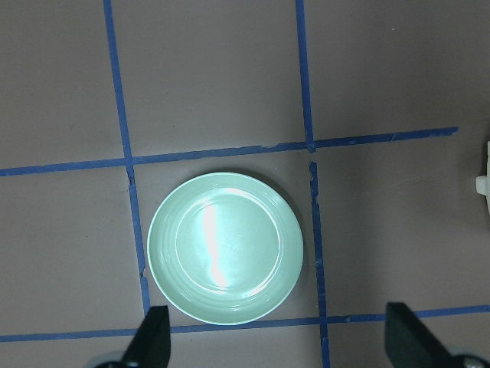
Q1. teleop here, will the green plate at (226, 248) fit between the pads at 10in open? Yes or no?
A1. yes

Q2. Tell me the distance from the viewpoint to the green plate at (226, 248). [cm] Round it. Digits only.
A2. 48

